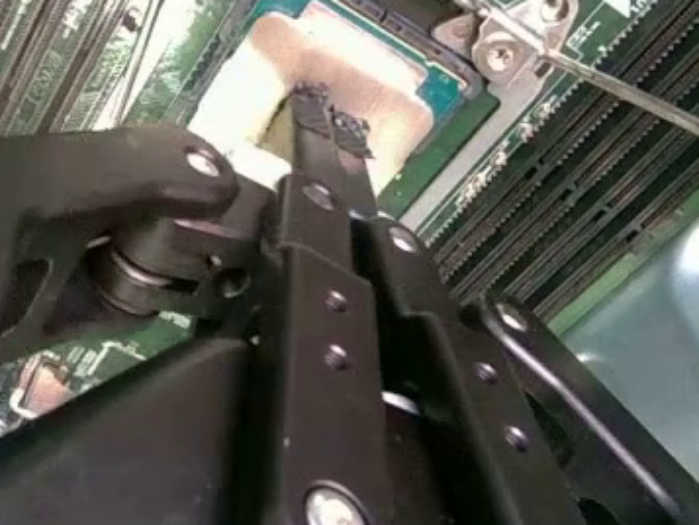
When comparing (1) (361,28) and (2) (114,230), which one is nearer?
(2) (114,230)

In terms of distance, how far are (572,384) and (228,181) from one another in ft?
0.185

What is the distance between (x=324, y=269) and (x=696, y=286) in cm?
12.0

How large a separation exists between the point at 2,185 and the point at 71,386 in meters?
0.144

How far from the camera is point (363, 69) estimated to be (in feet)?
0.500

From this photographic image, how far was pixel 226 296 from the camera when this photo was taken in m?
0.112

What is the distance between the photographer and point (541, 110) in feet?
0.551

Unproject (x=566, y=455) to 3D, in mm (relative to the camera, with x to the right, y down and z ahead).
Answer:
(29, 26, 112)

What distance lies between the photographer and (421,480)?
0.086 metres

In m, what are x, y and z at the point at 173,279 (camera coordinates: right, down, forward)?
(-0.025, 0.002, 0.108)

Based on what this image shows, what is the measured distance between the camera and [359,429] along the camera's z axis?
0.246 feet

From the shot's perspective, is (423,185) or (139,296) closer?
(139,296)

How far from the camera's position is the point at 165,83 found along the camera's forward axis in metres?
0.157

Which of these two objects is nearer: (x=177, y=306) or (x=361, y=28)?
(x=177, y=306)

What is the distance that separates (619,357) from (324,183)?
9.8 centimetres

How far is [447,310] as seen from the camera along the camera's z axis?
0.386 ft

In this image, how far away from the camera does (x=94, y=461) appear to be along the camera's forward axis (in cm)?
6.4

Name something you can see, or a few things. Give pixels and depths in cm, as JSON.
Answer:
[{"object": "cpu", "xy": [282, 59], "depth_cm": 14.9}]
